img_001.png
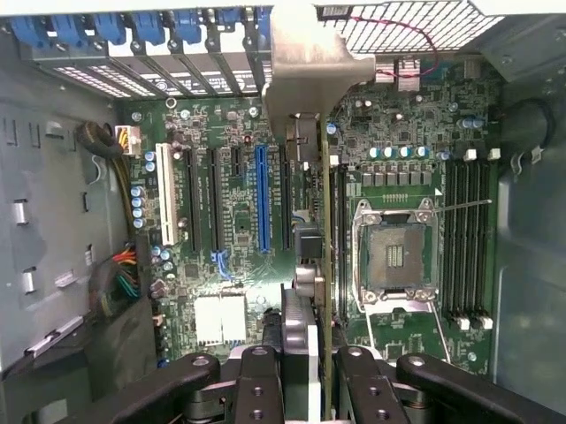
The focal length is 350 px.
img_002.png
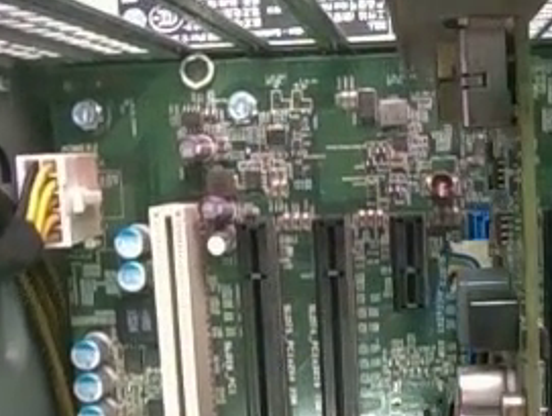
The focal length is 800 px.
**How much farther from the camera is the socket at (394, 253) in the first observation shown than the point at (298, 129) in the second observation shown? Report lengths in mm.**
91 mm

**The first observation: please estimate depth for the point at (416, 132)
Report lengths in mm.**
297 mm

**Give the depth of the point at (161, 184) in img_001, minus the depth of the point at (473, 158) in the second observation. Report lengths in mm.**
81 mm

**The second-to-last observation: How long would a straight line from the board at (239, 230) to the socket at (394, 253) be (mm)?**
139 mm

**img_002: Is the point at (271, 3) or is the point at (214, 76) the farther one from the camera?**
the point at (214, 76)

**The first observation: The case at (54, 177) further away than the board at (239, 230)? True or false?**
false

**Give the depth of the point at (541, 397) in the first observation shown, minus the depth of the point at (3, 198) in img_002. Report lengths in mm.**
56 mm

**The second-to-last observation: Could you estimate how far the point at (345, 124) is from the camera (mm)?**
297 mm

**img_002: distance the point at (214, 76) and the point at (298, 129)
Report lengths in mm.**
26 mm

